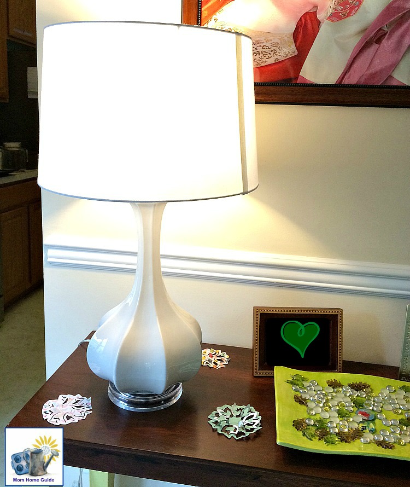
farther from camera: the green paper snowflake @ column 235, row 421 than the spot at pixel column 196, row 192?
yes

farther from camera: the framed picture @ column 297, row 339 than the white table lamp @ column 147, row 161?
yes

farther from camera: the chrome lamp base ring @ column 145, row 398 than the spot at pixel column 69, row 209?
no

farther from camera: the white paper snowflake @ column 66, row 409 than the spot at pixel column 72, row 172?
yes

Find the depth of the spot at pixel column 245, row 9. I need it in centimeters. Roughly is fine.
157 cm

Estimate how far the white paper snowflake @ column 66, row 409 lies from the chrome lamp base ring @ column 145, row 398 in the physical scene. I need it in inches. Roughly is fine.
6 in

